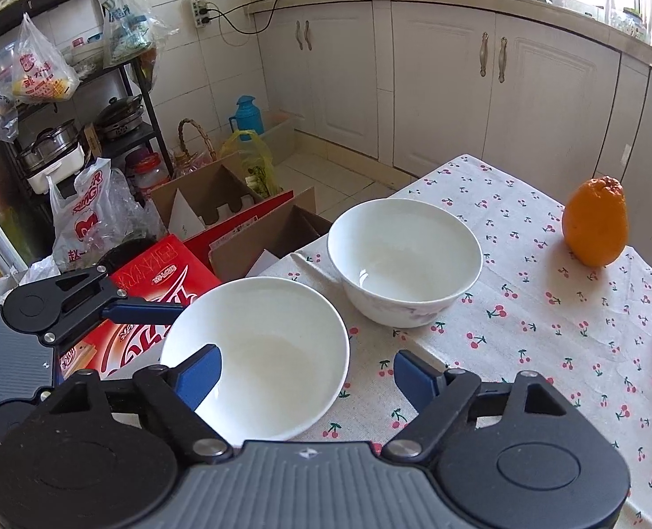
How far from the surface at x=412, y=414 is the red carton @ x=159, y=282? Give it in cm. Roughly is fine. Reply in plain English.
As the crow flies, the red carton @ x=159, y=282 to the surface at x=412, y=414 is 45 cm.

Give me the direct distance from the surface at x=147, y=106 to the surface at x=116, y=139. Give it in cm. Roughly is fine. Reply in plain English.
Going straight from the surface at x=147, y=106 to the surface at x=116, y=139 covers 23 cm.

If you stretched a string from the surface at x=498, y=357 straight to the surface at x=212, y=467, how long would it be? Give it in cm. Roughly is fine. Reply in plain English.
A straight line from the surface at x=498, y=357 to the surface at x=212, y=467 would be 23 cm long.

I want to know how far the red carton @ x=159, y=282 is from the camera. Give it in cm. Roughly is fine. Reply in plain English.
Relative to the camera, the red carton @ x=159, y=282 sits at a depth of 50 cm.

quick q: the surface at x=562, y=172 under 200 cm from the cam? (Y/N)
Y

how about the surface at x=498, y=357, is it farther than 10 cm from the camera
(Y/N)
Y

